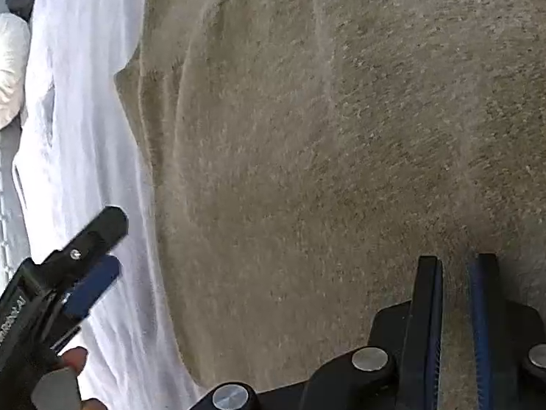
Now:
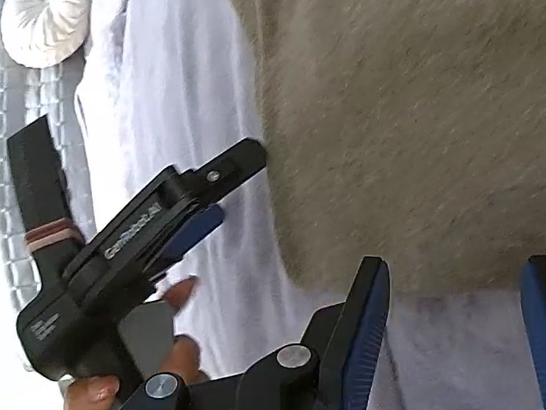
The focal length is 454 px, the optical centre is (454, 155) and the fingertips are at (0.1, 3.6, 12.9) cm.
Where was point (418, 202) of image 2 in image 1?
[267, 337]
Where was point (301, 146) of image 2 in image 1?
[186, 271]
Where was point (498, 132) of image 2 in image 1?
[312, 291]
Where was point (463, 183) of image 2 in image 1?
[292, 329]
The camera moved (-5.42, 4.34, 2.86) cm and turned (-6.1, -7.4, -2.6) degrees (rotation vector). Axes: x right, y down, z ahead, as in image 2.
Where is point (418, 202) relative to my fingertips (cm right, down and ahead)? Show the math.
Match in image 1: (267, 337)
Lens distortion: too large to triangulate
Depth ≈ 17.3 cm
Right of the camera = (x - centre x) × depth / focal length = (418 - 454) × 17.3 / 454 = -1.4 cm
Down from the camera = (y - centre y) × depth / focal length = (202 - 155) × 17.3 / 454 = 1.8 cm
From the fingertips = (right, down, depth) - fingertips = (-1.4, 1.8, 17.3) - (0.1, 3.6, 12.9) = (-1.5, -1.8, 4.4) cm
Between the fingers? no
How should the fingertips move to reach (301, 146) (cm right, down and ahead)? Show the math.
Match in image 1: (186, 271)
Lens distortion: too large to triangulate
Depth ≈ 21.2 cm
Right of the camera ≈ -7.5 cm
Down from the camera ≈ -0.4 cm
From the fingertips = (right, down, depth) - fingertips = (-7.5, -0.4, 21.2) - (0.1, 3.6, 12.9) = (-7.6, -4.0, 8.3) cm
Between the fingers? no
